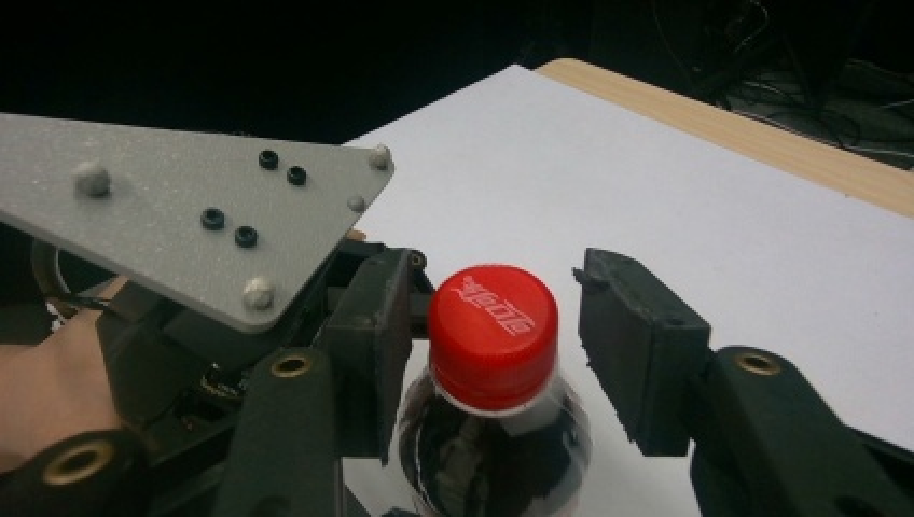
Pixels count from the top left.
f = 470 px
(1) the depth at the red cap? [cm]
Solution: Maybe 10.5 centimeters.
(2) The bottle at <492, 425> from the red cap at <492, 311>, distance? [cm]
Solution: Around 3.5 centimeters, point to point.
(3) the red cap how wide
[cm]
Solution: Around 2.8 centimeters, I'd say.
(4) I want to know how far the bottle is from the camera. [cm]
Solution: It's 12.1 centimeters away.
